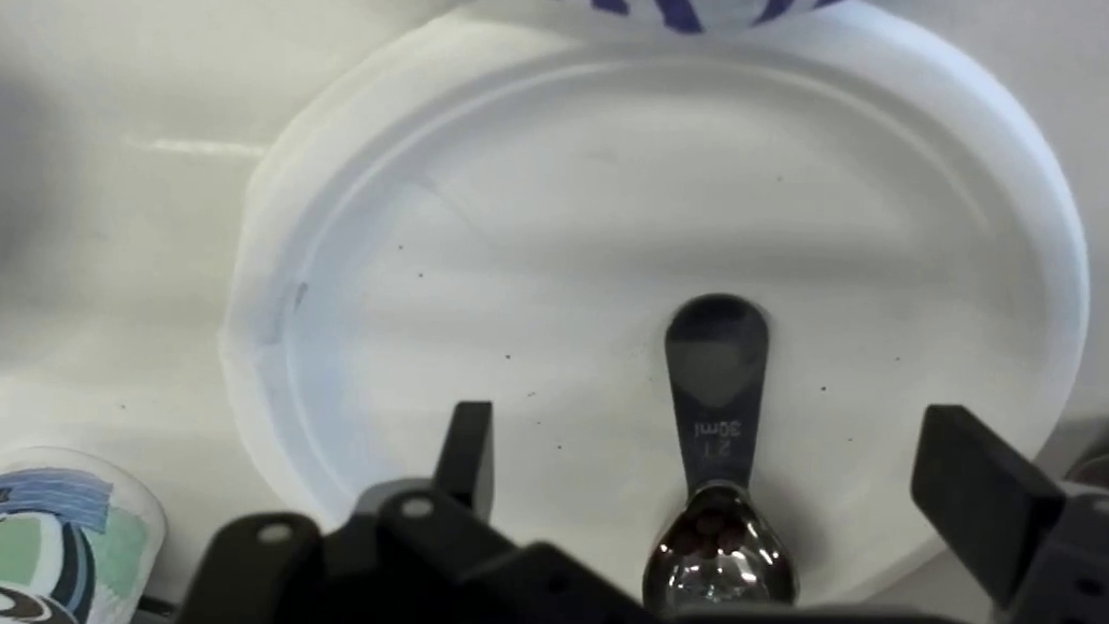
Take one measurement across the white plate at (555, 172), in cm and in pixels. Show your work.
Actual size: about 21.5 cm
Edge pixels: (238, 266), (1085, 318)
Apparent size = sqrt((1085 - 238)^2 + (318 - 266)^2) = 849 px
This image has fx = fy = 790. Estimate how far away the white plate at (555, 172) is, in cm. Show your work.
Depth = focal length * actual size / apparent size = 790 * 21.5 / 849 = 20.0 cm
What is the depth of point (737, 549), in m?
0.24
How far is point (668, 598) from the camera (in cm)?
24.8
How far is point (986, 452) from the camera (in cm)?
13.4
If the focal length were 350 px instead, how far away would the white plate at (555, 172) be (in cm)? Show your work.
Depth = focal length * actual size / apparent size = 350 * 21.5 / 849 = 8.9 cm
